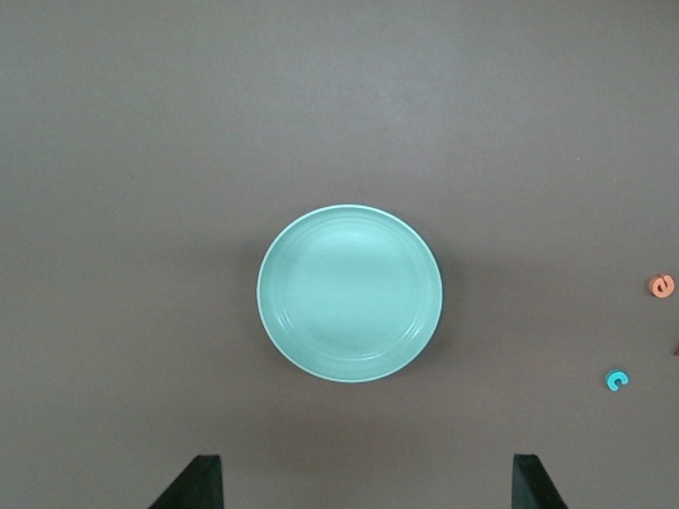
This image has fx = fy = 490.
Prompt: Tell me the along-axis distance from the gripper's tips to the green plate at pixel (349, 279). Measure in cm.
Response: Roughly 38 cm.

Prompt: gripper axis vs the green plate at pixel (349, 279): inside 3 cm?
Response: No.

